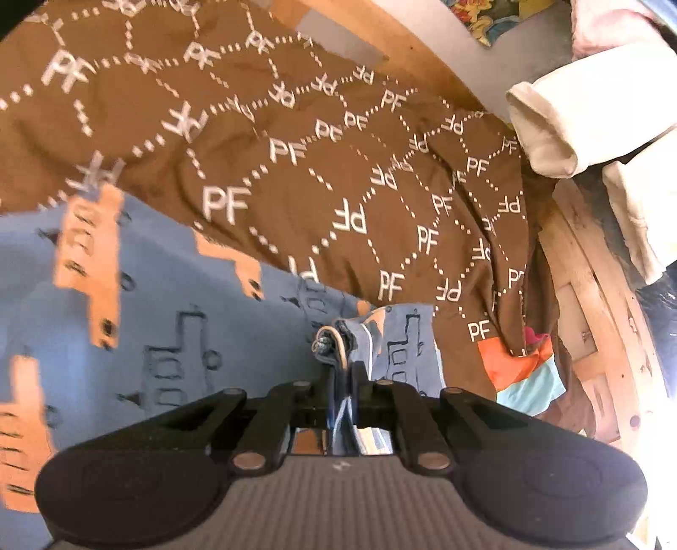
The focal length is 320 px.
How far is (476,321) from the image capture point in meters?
0.356

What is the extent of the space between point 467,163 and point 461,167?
0.75 inches

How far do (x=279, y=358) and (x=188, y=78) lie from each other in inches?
8.92

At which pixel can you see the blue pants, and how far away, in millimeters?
(178,321), 154 millimeters

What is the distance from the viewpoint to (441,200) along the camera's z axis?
349 millimetres

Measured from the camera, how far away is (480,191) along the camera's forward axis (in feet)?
1.244

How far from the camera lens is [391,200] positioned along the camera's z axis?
0.285m

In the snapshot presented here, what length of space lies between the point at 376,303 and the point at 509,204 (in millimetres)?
260

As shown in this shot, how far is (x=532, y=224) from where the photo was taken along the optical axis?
45.4 cm

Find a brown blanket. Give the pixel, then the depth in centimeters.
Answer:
[297, 168], 23.0 centimeters

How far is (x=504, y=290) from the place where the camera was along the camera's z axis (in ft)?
1.134

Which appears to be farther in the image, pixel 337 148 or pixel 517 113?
pixel 517 113

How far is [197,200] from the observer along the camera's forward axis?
7.42 inches

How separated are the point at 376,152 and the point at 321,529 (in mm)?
333

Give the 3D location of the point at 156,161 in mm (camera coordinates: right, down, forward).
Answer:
(-119, -85, 162)

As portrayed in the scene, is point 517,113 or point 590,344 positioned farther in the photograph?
point 590,344

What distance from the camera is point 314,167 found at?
0.783 feet

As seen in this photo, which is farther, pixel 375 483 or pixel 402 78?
pixel 402 78

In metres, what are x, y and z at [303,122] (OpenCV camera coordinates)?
(-0.037, -0.162, 0.265)
